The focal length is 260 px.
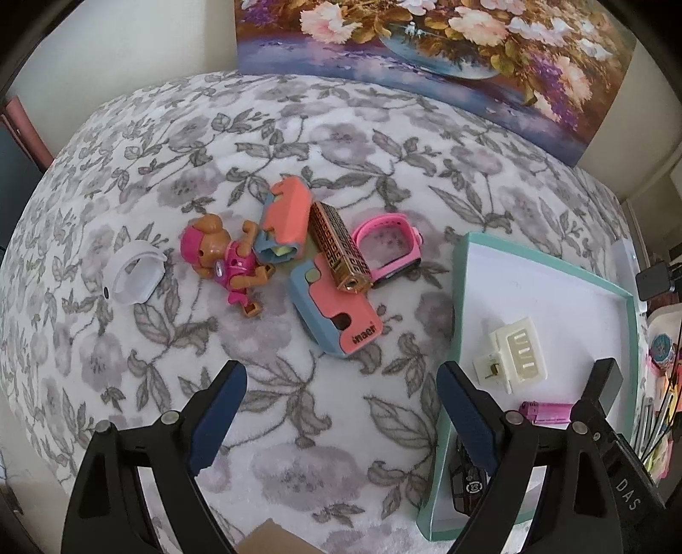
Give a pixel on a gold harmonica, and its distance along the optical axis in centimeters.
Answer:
[338, 247], 16.5 centimeters

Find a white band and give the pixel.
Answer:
(134,277)

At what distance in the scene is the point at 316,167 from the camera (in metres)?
0.230

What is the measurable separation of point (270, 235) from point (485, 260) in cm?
17.8

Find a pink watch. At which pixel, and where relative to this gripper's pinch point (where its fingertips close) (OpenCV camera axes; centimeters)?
[388, 251], offset (3.9, -6.8, 7.4)

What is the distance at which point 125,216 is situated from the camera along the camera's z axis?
0.685 ft

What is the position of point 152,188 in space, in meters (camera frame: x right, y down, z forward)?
(-0.209, -0.116, 0.221)

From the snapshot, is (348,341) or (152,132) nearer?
(348,341)

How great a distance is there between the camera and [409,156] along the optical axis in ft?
0.787

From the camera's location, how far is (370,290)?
19.4 cm

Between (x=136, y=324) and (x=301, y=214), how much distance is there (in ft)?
0.559

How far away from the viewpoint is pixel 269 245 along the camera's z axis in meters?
0.171

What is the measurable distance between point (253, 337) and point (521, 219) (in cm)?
28.5

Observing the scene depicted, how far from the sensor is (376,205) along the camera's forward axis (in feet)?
0.716

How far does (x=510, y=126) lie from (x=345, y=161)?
0.953ft

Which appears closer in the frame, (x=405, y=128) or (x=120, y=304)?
(x=120, y=304)

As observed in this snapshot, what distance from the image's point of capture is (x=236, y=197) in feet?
0.710

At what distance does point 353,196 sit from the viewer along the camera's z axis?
0.220 meters

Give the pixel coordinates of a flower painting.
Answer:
(426, 47)

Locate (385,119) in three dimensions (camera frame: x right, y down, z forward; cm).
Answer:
(5.5, -20.8, 26.1)

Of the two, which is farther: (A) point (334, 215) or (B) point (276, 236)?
(A) point (334, 215)
